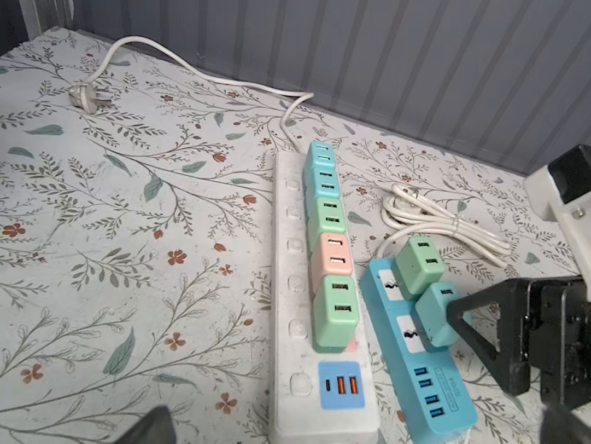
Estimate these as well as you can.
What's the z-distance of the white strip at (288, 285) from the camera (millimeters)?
About 331 mm.
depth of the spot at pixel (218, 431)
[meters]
Maybe 0.276 m.
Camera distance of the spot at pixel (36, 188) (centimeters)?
Somewhere near 39.0 cm.
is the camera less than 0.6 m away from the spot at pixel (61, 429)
Yep
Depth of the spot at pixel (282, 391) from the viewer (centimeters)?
It's 27.0 cm away.
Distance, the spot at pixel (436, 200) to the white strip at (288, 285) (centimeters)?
Approximately 29.2 cm.
